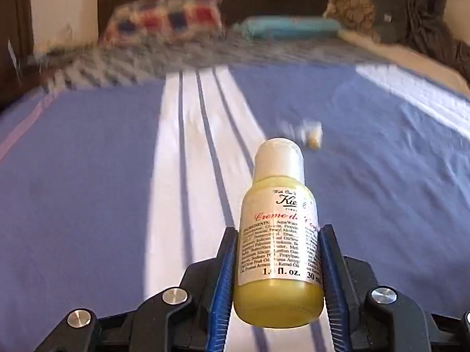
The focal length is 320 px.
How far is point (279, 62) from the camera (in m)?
1.136
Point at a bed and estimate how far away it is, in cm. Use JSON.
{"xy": [71, 195], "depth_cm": 40.8}
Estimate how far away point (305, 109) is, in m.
0.719
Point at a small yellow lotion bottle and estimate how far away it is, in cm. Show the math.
Pixel: (278, 237)
Edge pixels: (238, 233), (318, 233)
Span in pixels = 318 - 238 = 80 px
True span ≈ 2.8 cm
Depth = focal length * true span / span in pixels = 320 * 2.8 / 80 = 11.2 cm
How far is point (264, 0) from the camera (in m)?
1.853
